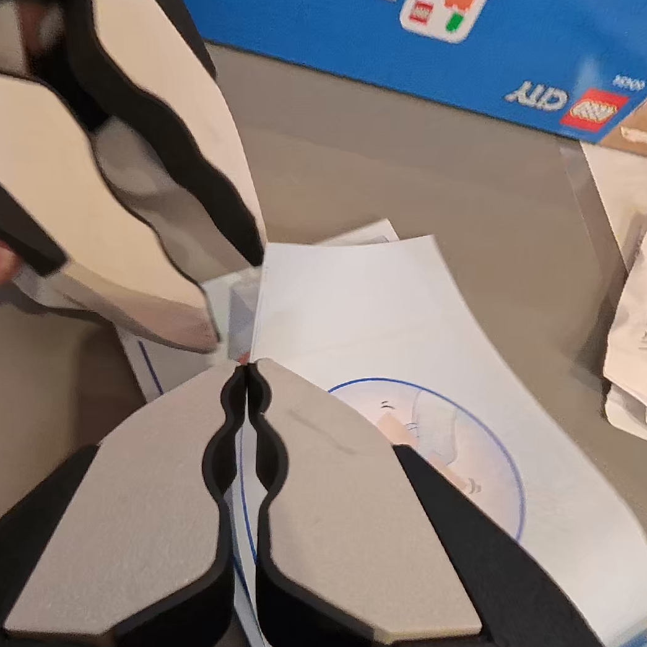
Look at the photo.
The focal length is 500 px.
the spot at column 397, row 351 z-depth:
21.0 cm.
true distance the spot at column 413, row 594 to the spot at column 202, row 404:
5.7 cm.
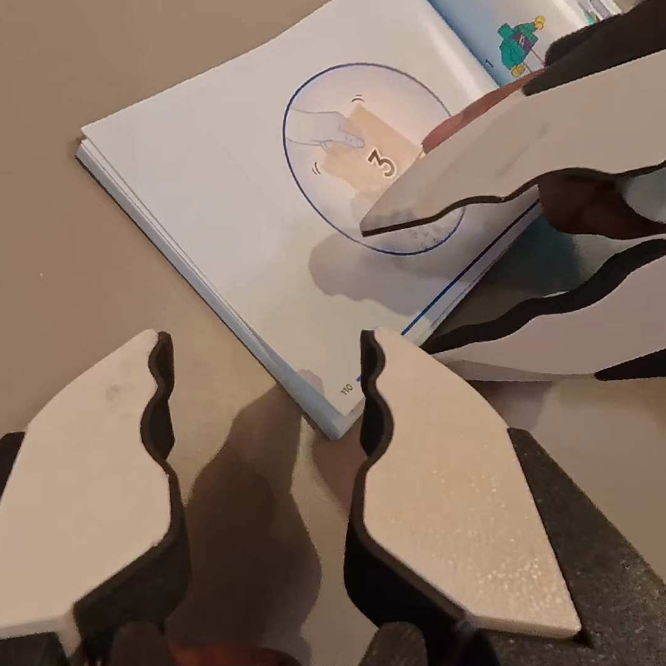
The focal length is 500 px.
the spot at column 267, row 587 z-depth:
14.2 cm.
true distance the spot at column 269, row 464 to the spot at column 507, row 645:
10.4 cm.
